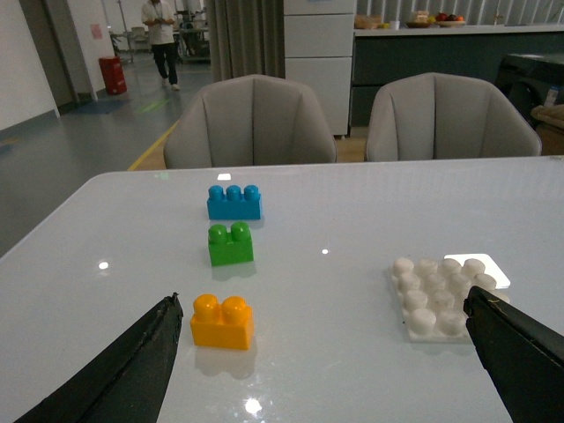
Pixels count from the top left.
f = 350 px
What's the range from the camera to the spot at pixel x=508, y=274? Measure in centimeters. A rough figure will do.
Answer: 50 centimeters.
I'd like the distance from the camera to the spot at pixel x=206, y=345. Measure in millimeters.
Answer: 402 millimeters.
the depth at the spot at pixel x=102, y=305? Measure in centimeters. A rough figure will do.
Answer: 47 centimeters.
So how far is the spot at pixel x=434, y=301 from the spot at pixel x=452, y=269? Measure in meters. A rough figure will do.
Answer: 0.07 meters.
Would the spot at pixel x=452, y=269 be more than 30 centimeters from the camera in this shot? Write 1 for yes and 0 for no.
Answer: 1
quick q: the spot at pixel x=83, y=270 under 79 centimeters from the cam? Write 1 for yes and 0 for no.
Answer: 1
